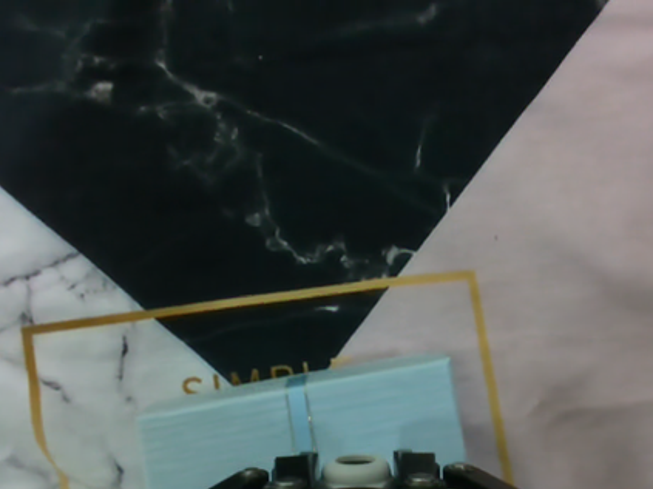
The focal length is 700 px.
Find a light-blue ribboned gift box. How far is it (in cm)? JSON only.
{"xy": [374, 408], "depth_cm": 34.5}
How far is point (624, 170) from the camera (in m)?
0.411
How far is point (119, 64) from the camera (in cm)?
39.7
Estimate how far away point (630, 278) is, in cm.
41.1
